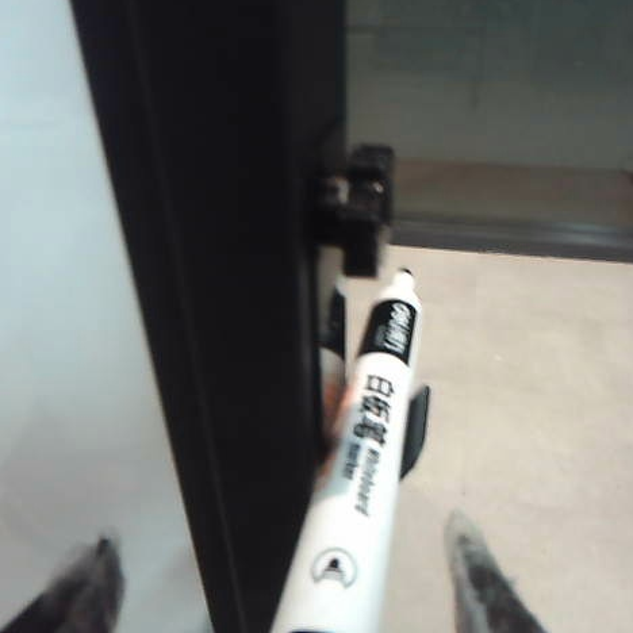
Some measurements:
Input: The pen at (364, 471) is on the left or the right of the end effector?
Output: right
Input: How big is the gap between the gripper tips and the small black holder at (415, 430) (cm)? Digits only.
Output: 4.7
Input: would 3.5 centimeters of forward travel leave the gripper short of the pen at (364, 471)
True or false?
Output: false
